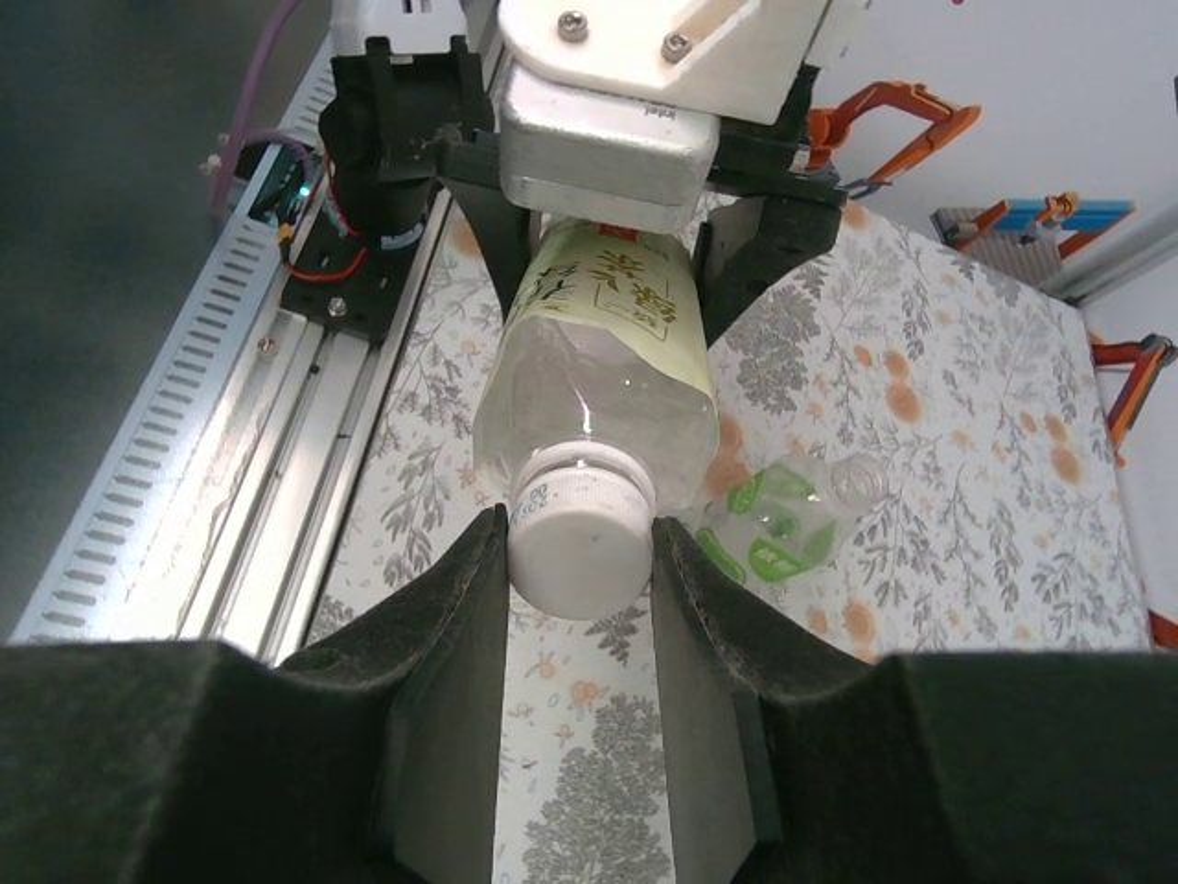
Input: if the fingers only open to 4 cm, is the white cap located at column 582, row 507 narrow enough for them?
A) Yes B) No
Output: A)
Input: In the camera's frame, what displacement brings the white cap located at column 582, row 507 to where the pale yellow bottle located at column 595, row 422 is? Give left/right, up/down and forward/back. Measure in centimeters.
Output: right by 0.3 cm; up by 1.7 cm; forward by 3.1 cm
